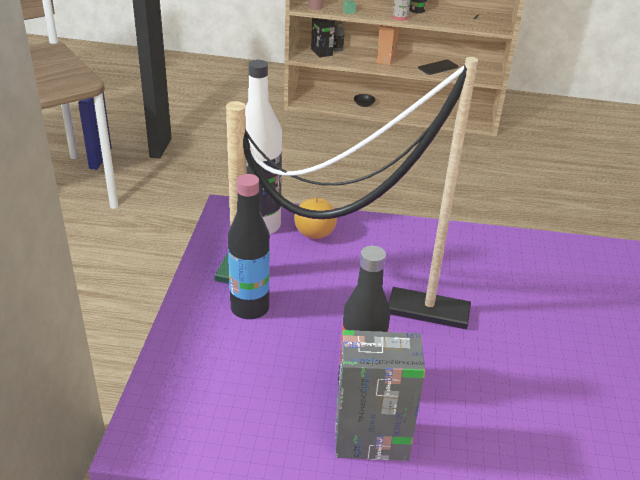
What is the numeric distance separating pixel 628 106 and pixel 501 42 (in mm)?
729

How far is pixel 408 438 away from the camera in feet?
3.077

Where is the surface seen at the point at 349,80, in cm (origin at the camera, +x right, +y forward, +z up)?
(13.0, 339.0, 70.5)

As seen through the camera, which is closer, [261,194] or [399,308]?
[399,308]

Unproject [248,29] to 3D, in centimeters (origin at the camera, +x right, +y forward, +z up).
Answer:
(-33.4, 358.7, 98.5)

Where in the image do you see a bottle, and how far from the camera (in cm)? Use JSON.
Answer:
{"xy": [249, 253], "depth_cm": 108.0}

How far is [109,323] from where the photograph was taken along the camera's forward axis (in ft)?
7.242

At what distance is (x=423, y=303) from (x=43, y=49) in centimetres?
192.3

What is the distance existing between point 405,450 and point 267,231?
356 millimetres

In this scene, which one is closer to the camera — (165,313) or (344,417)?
(344,417)

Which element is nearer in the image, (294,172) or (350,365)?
(350,365)

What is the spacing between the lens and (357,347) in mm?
888

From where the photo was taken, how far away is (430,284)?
3.769ft

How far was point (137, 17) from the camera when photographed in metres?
2.591

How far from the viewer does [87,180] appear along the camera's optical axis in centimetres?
278.9

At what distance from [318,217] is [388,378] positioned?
32.6cm

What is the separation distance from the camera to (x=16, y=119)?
128.2cm

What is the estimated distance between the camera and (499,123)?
10.724ft
